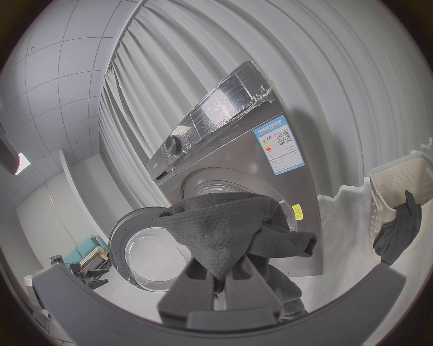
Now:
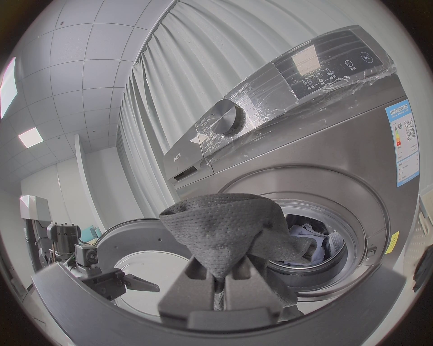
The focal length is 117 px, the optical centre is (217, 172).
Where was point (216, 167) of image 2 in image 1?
[176, 171]
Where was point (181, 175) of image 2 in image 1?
[160, 176]
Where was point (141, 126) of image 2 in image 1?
[122, 133]
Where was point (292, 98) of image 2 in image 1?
[198, 136]
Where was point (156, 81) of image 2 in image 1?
[130, 89]
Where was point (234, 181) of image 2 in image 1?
[187, 177]
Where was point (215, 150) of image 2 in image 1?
[173, 162]
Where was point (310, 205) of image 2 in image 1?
[225, 187]
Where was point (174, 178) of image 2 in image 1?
[156, 178]
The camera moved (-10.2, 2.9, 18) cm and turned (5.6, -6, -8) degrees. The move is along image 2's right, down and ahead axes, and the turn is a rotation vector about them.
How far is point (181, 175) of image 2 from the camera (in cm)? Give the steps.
Match in image 1: (160, 176)
Lens distortion: small
Without the rotation = (160, 176) rotated by (-5.6, 6, 8) degrees = (173, 180)
Disparity in x = 173 − 181 = -8 px, too small to triangulate
Estimated depth ≈ 34.5 cm
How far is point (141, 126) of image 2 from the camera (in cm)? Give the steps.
Match in image 1: (122, 133)
Lens distortion: too large to triangulate
Estimated depth ≈ 136.5 cm
